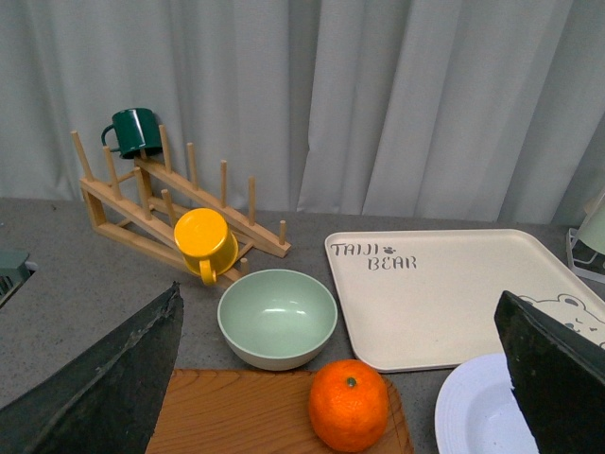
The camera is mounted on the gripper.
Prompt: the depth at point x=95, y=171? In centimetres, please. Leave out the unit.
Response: 68.6

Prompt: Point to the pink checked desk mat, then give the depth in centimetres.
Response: Pink checked desk mat not visible

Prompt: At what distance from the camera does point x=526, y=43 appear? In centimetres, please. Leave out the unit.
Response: 56.5

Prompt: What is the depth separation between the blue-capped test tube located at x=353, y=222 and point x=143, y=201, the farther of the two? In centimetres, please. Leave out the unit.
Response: No blue-capped test tube in this image

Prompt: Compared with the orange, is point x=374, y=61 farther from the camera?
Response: Yes

